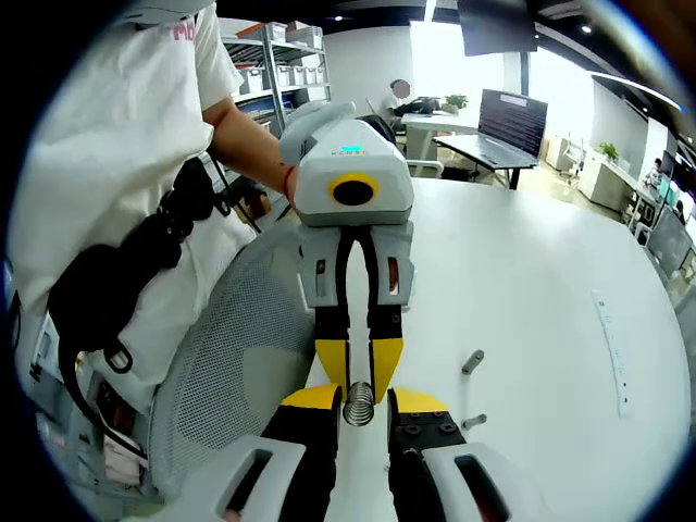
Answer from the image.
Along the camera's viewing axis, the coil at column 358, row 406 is 0.124 m out.
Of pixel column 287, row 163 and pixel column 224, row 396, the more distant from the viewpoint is pixel column 224, row 396.
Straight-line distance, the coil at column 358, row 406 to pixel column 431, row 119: 2.413 m.
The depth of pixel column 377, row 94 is 2.582 m.
